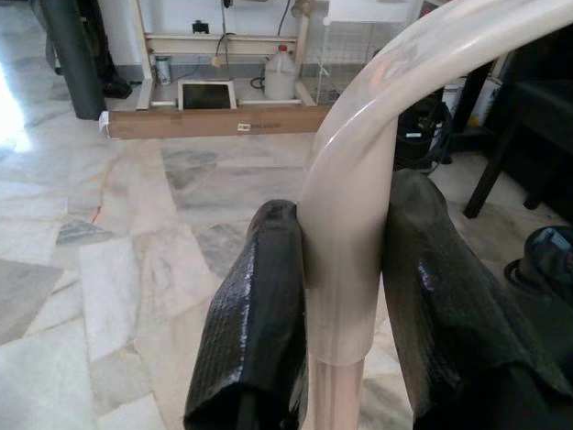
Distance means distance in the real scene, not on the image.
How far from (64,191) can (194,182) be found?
414mm

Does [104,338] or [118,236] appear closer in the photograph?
[104,338]

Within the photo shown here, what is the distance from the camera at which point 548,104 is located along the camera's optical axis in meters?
0.926

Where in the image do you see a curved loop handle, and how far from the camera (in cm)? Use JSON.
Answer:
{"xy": [361, 159], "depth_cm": 7.1}

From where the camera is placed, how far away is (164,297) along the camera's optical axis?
92.4cm

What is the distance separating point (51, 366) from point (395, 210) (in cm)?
93.0

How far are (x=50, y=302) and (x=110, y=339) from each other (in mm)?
195

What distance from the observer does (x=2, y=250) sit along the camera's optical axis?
3.280ft

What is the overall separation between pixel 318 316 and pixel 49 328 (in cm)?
95.3

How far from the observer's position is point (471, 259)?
0.222 feet

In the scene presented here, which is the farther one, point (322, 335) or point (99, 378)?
point (99, 378)

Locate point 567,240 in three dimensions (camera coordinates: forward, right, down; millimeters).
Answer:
(769, 587, 53)

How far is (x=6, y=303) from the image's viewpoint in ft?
2.895

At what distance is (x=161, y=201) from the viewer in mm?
1201

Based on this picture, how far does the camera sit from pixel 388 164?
0.255ft

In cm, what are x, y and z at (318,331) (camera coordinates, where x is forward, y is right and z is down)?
(10.4, 0.9, 3.3)

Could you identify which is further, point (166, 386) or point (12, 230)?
point (12, 230)

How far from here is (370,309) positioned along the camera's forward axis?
0.103m
